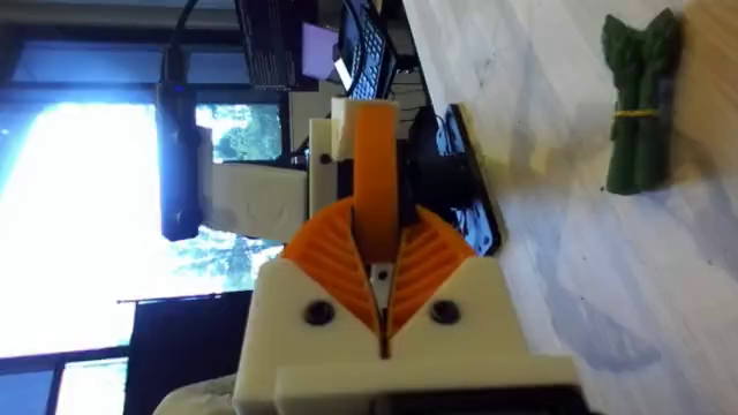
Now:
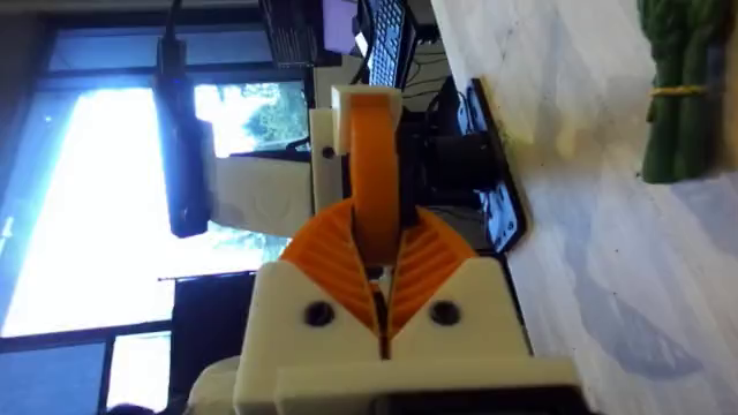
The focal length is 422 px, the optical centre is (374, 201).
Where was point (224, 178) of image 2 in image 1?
[220, 182]
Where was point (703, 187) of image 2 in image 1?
[659, 198]
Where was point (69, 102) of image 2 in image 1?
[30, 114]
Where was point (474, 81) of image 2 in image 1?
[453, 107]
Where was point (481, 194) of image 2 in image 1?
[458, 212]
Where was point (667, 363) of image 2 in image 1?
[629, 357]
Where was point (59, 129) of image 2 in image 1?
[16, 141]
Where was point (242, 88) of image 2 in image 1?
[213, 110]
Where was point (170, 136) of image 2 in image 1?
[168, 141]
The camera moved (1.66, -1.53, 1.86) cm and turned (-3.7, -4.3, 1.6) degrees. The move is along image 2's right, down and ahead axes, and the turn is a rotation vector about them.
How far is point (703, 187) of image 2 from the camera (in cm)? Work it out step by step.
Match in image 1: (659, 198)
Lens distortion: small
Corrected for the turn = (659, 198) rotated by (3.7, 4.3, -1.6) degrees = (708, 161)
Shift in y = 161 − 187 = -26 px
Pixels from centre = 161 − 201 = -40 px
Depth = (focal length × move down − pixels from centre × move ahead) / shift = (422 × (-1.53) − (-40) × 1.86) / (-26) = (-645.66 − (-74.4)) / (-26) = -571.26 / (-26) = 22.0 cm
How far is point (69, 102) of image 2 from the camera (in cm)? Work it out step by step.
Match in image 1: (30, 114)
Lens distortion: small
Corrected for the turn = (30, 114) rotated by (3.7, 4.3, -1.6) degrees = (73, 100)
Shift in x = 73 − 69 = 4 px, too small to triangulate
Estimated depth ≈ 247.3 cm
